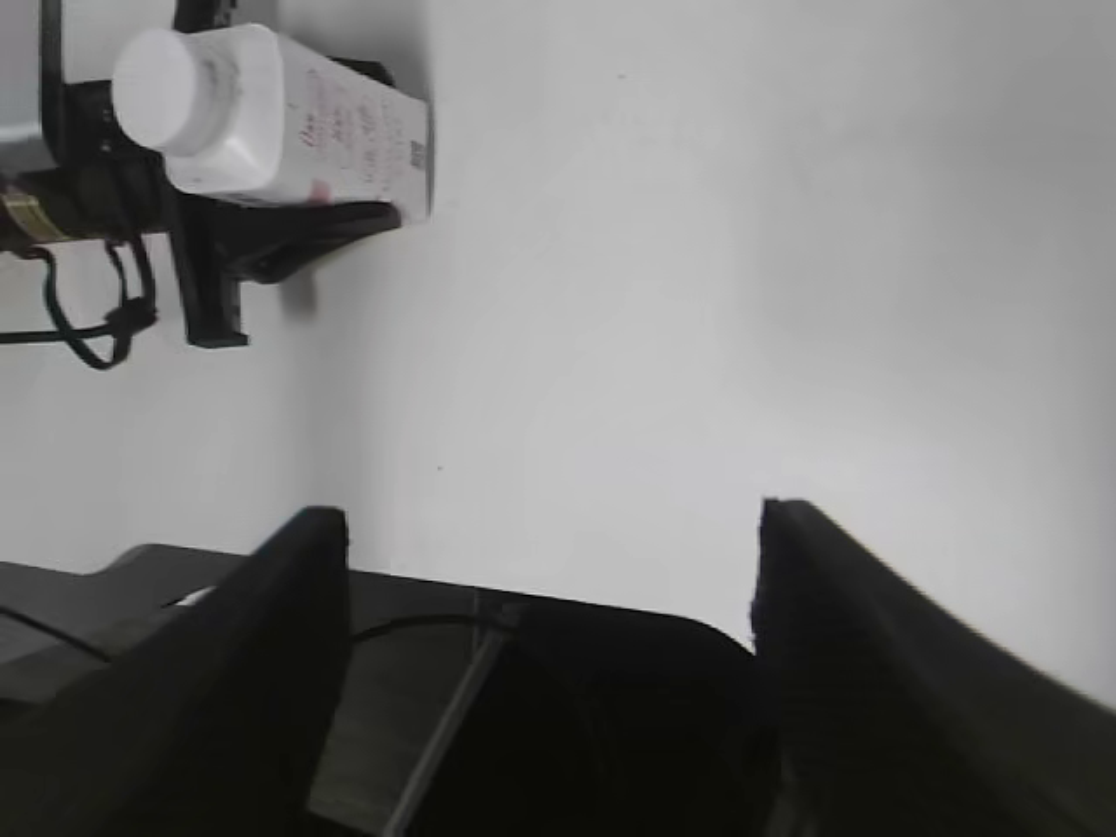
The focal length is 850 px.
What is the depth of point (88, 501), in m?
0.496
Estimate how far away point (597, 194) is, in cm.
35.9
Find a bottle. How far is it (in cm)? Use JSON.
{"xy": [281, 124], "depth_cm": 30.4}
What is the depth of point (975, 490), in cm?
30.9
